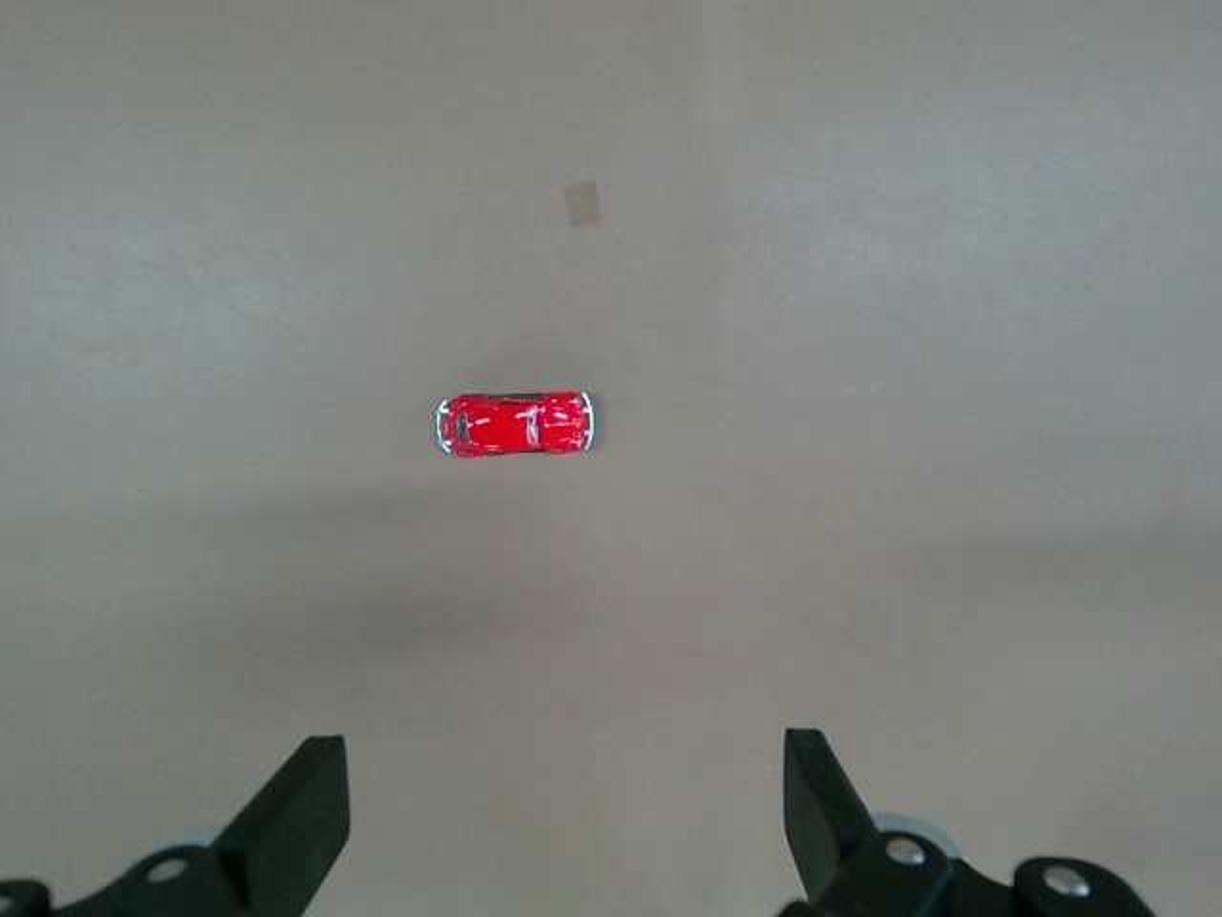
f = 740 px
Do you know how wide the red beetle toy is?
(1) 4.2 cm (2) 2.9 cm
(1) 4.2 cm
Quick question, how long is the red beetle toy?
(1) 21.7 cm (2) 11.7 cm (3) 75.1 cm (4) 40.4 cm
(2) 11.7 cm
